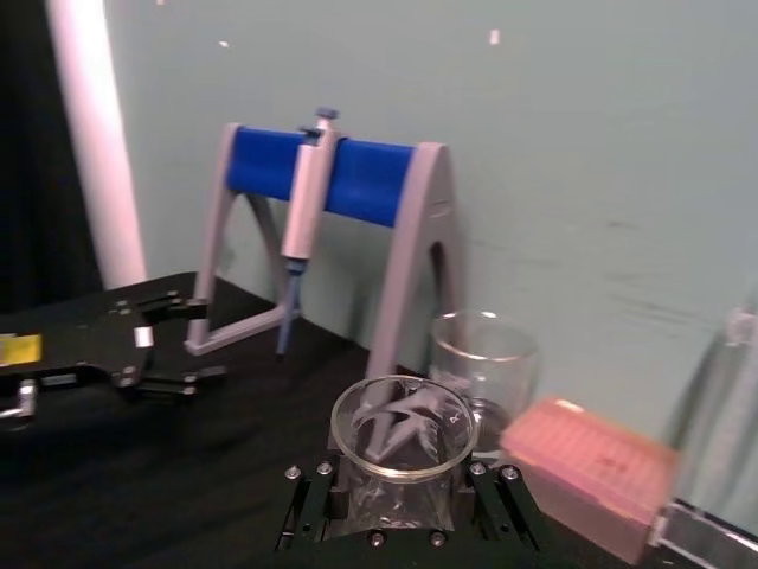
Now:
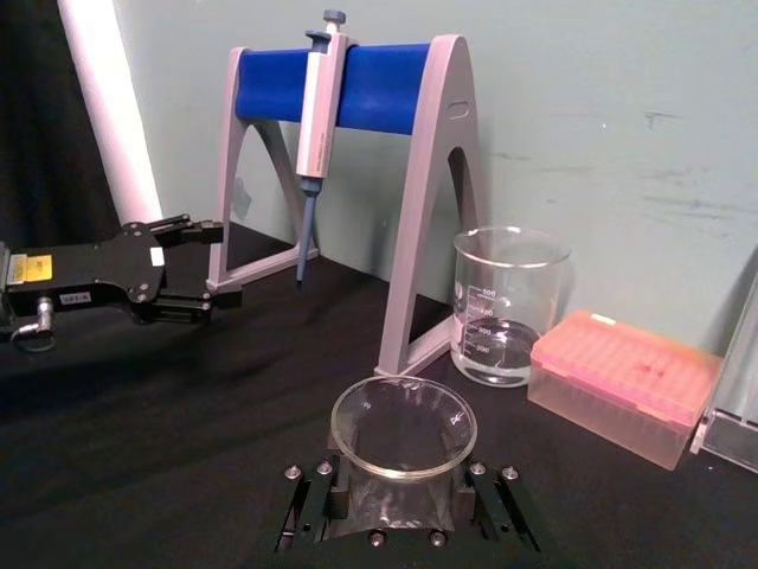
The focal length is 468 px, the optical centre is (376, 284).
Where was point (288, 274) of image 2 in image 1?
[269, 336]
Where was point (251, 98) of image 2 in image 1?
[242, 173]
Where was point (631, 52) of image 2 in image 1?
[596, 167]
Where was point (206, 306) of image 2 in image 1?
[190, 390]
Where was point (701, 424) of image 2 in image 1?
[660, 517]
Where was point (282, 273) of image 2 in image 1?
[263, 334]
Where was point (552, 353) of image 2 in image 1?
[521, 442]
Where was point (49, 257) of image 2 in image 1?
[35, 338]
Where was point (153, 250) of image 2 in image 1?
[140, 330]
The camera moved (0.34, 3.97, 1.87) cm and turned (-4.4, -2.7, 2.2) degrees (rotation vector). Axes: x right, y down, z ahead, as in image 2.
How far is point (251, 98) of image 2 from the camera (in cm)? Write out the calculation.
Match in image 1: (242, 173)
Lens distortion: small
With the camera's turn undone = (242, 173) rotated by (4.4, 2.7, -2.2) degrees = (258, 141)
Shift in y = 141 - 98 = 43 px
Pixels from centre = 141 - 284 = -143 px
Depth = (focal length * move down - pixels from centre * move ahead) / shift = (468 * 3.97 - (-143) * 1.87) / 43 = (1857.96 - (-267.41)) / 43 = 2125.37 / 43 = 49.4 cm
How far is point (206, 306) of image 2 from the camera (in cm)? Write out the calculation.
Match in image 1: (190, 390)
Lens distortion: small
With the camera's turn undone = (190, 390) rotated by (4.4, 2.7, -2.2) degrees = (221, 358)
Shift in y = 358 - 306 = 52 px
Pixels from centre = 358 - 284 = 74 px
Depth = (focal length * move down - pixels from centre * move ahead) / shift = (468 * 3.97 - 74 * 1.87) / 52 = (1857.96 - 138.38) / 52 = 1719.58 / 52 = 33.1 cm
